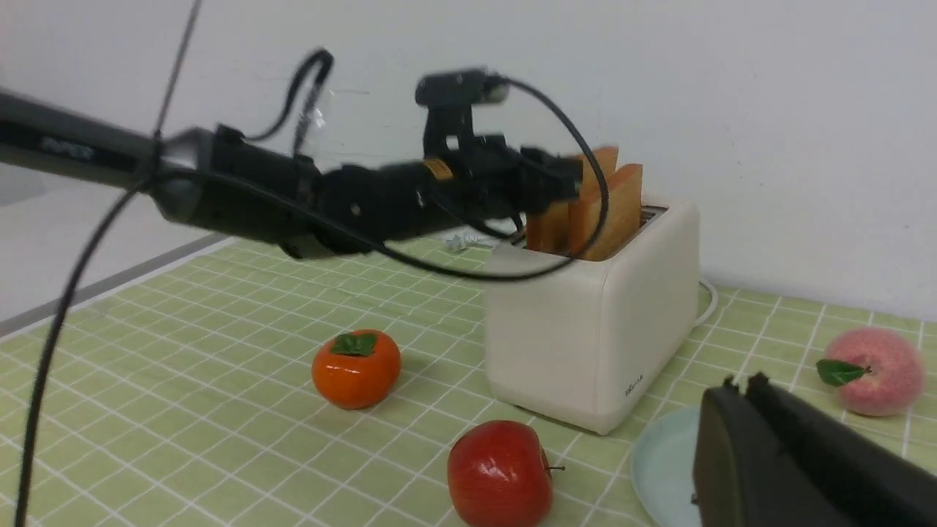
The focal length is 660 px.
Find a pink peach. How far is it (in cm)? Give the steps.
Position in the image: (873, 348)
Opposite edges: (864, 327), (891, 414)
Size in pixels = sqrt((891 - 864)^2 + (414 - 327)^2) = 91 px
Physical size: about 7.7 cm
Distance from the camera = focal length * physical size / size in pixels = 660 * 7.7 / 91 = 55.8 cm
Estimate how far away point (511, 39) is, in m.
0.858
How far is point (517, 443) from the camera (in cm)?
47.9
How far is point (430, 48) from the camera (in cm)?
93.6
